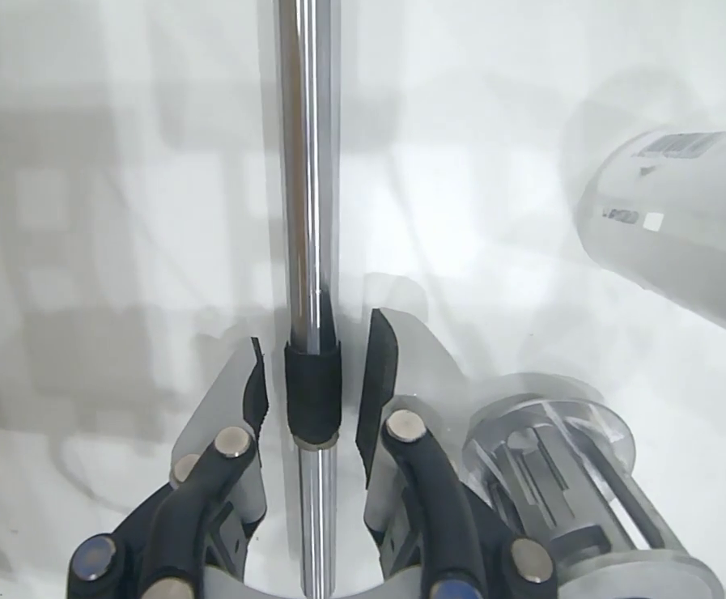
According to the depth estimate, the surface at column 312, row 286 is 4.2 inches from the camera.
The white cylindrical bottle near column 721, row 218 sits 2.7 inches from the camera.
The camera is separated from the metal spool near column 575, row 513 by 3.9 inches.
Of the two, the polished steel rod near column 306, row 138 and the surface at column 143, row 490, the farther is the surface at column 143, row 490.
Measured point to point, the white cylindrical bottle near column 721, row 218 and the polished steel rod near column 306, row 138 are 3.3 inches apart.
